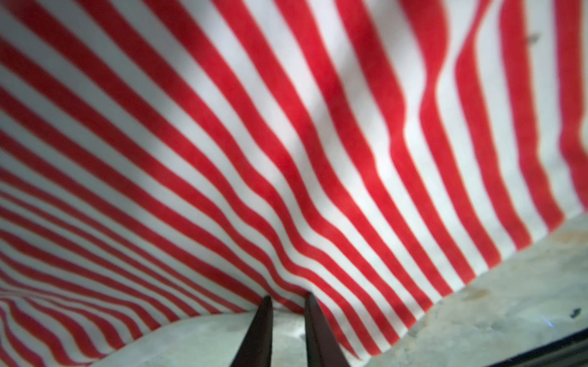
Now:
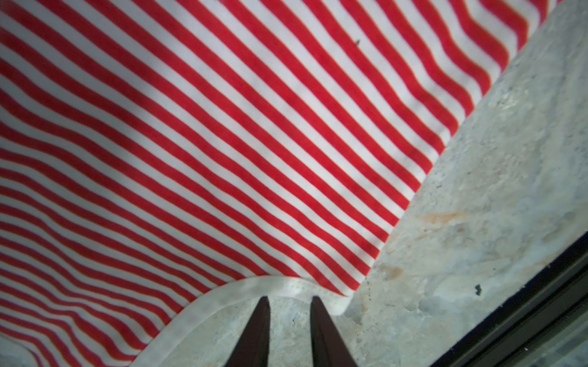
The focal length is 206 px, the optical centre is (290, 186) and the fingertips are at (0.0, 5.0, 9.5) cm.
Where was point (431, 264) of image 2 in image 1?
[532, 286]
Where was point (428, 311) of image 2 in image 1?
[501, 329]
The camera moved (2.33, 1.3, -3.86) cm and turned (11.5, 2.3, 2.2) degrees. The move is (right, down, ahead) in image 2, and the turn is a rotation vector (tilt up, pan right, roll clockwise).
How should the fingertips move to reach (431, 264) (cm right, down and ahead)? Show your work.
Same point in image 1: (532, 286)
Lens distortion: small
Corrected for the turn = (532, 286) rotated by (-11.5, -2.3, -2.2) degrees = (545, 326)
Parallax in x = 545 - 431 = 114 px
Pixels from centre = 545 - 290 = 255 px
Depth = (focal length * move right - pixels from centre * move ahead) / parallax = (206 * 2.33 - 255 * (-3.86)) / 114 = (479.98 - (-984.3)) / 114 = 1464.28 / 114 = 12.8 cm
Right of the camera: about 8.8 cm
Down from the camera: about 4.5 cm
From the fingertips = (right, down, depth) - fingertips = (8.8, 4.5, 12.8) - (0.0, 5.0, 9.5) = (8.8, -0.5, 3.3) cm
Between the fingers? no
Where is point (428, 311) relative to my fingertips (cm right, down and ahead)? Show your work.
Same point in image 1: (501, 329)
Lens distortion: small
Corrected for the turn = (501, 329) rotated by (-11.5, -2.3, -2.2) degrees = (526, 382)
Parallax in x = 526 - 428 = 98 px
Pixels from centre = 526 - 290 = 236 px
Depth = (focal length * move right - pixels from centre * move ahead) / parallax = (206 * 2.33 - 236 * (-3.86)) / 98 = (479.98 - (-910.96)) / 98 = 1390.94 / 98 = 14.2 cm
Right of the camera: about 9.5 cm
Down from the camera: about 8.1 cm
From the fingertips = (right, down, depth) - fingertips = (9.5, 8.1, 14.2) - (0.0, 5.0, 9.5) = (9.5, 3.1, 4.7) cm
Between the fingers? no
